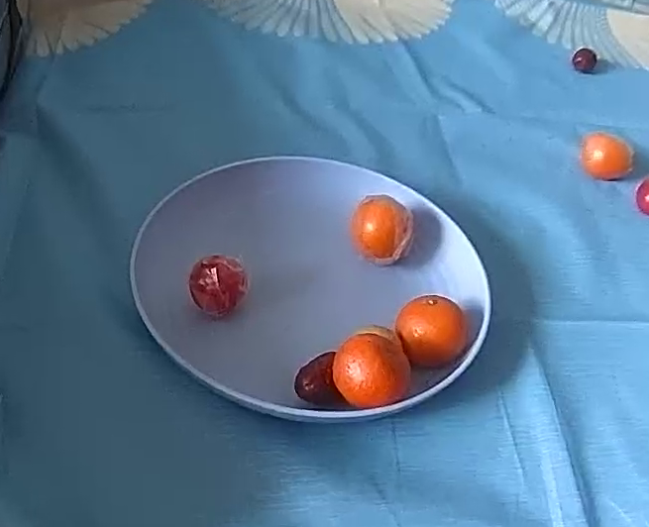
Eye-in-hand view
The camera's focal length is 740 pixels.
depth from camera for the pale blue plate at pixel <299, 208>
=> approximately 46.0 centimeters
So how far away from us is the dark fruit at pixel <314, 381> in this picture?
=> approximately 35.3 centimeters
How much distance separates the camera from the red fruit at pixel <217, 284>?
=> approximately 38.6 centimeters
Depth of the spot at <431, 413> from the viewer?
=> approximately 37.2 centimeters
